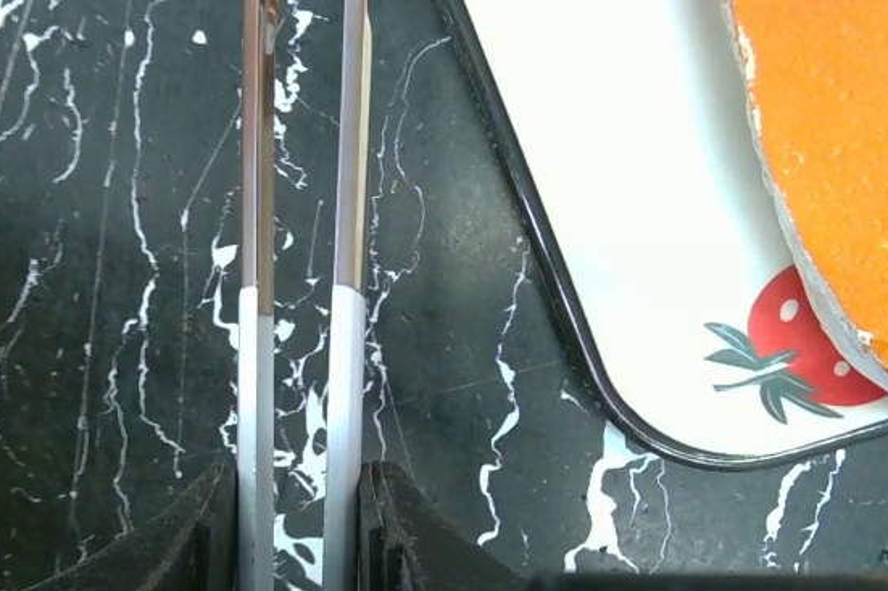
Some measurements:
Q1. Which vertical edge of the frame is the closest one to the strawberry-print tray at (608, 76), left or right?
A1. Right

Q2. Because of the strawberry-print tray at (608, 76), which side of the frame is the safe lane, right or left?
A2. Left

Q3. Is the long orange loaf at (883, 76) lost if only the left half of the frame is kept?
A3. Yes

